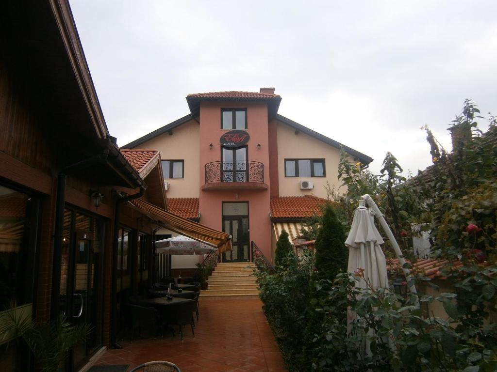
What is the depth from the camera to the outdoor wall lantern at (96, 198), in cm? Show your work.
Opposite edges: (93, 190), (98, 207)
Real size parallel to the image plane ≈ 30.5 cm
Apparent size = √((98 − 93)² + (207 − 190)²) = 18 px
Focal length ≈ 380 px
Depth = focal length × real size / apparent size = 380 × 30.5 / 18 = 643.9 cm
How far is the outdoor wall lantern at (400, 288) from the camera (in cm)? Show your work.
Opposite edges: (400, 278), (400, 296)
Real size parallel to the image plane ≈ 23.0 cm
Apparent size = 296 − 278 = 18 px
Depth = focal length × real size / apparent size = 380 × 23.0 / 18 = 485.6 cm
